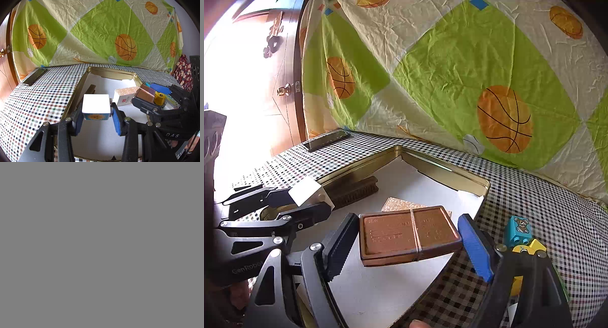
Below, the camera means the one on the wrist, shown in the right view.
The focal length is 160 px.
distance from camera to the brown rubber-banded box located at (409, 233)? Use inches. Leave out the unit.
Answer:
4.2
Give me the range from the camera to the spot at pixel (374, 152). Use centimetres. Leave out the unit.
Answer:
39.9
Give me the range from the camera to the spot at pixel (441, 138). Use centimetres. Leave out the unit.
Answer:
42.7
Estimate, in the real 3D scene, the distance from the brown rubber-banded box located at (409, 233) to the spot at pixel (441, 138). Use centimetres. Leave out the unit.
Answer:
36.2
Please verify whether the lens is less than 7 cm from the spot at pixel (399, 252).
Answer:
No.
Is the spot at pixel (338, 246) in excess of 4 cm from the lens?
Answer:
Yes.
